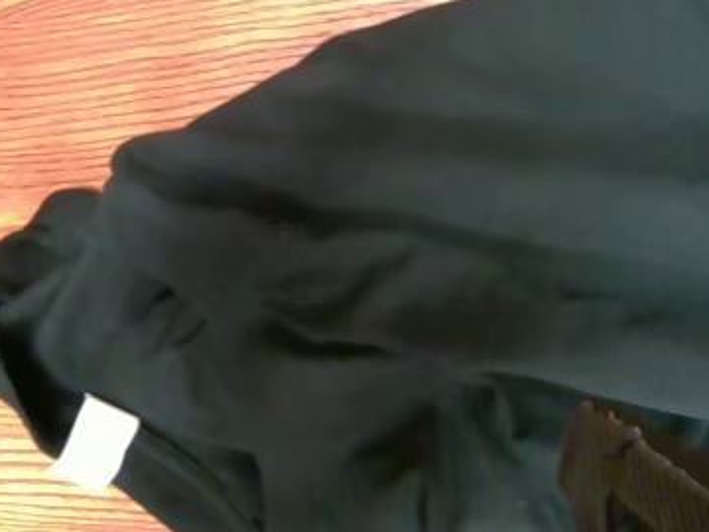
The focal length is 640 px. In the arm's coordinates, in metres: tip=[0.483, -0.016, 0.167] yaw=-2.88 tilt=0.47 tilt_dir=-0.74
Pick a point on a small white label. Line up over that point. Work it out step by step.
Small white label: at (105, 428)
Where the gripper would land: (368, 256)
Gap right in the picture: about -0.110 m
Gap up in the picture: about -0.081 m
Picture right, in the arm's axes = (cos(yaw), sin(yaw)) = (cos(-2.88), sin(-2.88)) = (-0.966, -0.259)
Picture up, in the arm's axes = (-sin(yaw), cos(yaw)) = (0.259, -0.966)
Move = gap right * picture right + gap up * picture up = -0.110 * (-0.966, -0.259) + (-0.081) * (0.259, -0.966) = (0.085, 0.107) m
Target = tip + move = (0.483, -0.016) + (0.085, 0.107) = (0.568, 0.091) m
Distance to move = sqrt(0.085^2 + 0.107^2) = 0.137 m
Lined up to begin with (within 0.02 m)? 0.137 >= 0.02, so no
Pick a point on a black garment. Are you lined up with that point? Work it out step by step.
Black garment: at (538, 205)
Where the gripper would land: (368, 256)
Gap right in the picture: about 0.062 m
Gap up in the picture: about 0.022 m
Picture right, in the arm's axes = (cos(yaw), sin(yaw)) = (cos(-2.88), sin(-2.88)) = (-0.966, -0.259)
Picture up, in the arm's axes = (-sin(yaw), cos(yaw)) = (0.259, -0.966)
Move = gap right * picture right + gap up * picture up = 0.062 * (-0.966, -0.259) + 0.022 * (0.259, -0.966) = (-0.054, -0.037) m
Target = tip + move = (0.483, -0.016) + (-0.054, -0.037) = (0.429, -0.053) m
Distance to move = sqrt((-0.054)^2 + (-0.037)^2) = 0.065 m
Lined up (within 0.02 m)? 0.065 >= 0.02, so no
